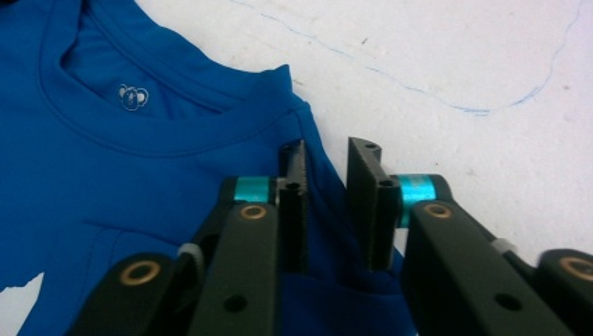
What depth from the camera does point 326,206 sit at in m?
0.097

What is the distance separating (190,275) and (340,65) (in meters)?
0.112

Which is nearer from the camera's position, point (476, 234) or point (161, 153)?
point (476, 234)

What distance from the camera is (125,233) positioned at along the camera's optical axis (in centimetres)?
10.9

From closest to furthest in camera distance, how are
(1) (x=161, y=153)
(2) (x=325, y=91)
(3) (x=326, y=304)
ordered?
1. (3) (x=326, y=304)
2. (1) (x=161, y=153)
3. (2) (x=325, y=91)

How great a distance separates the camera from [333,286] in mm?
88

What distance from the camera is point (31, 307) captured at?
9.8cm

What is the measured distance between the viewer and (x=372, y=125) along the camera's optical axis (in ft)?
0.407

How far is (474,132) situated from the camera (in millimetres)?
120

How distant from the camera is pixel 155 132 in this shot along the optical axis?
0.119 m

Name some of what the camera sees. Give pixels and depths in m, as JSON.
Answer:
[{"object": "T-shirt", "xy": [140, 174], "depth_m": 0.113}]

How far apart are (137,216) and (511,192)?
5.34 inches

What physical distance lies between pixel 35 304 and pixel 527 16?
0.234 m

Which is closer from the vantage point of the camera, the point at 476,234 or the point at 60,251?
the point at 476,234

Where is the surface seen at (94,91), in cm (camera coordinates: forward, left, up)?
(13.3, 8.9, 3.3)

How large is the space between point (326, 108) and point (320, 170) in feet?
0.126

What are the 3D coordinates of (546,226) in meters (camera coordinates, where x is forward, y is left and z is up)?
(0.103, -0.086, -0.020)

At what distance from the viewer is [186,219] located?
3.84 inches
